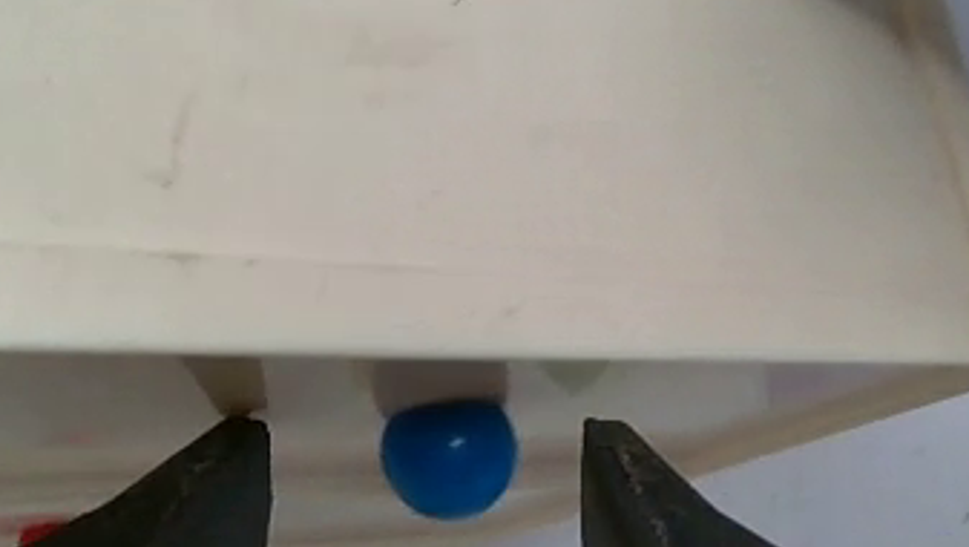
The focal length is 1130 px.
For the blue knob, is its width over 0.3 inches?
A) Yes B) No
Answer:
A
